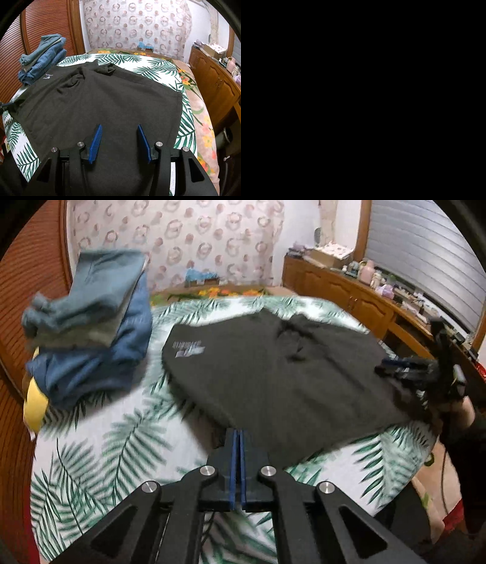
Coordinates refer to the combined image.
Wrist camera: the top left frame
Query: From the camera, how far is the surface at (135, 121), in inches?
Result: 5.6
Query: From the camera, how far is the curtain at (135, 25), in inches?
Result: 54.5
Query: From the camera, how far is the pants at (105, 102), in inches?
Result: 6.5
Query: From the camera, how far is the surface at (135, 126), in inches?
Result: 5.3
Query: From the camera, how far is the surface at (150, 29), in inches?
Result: 53.5
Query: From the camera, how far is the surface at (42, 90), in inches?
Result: 8.2
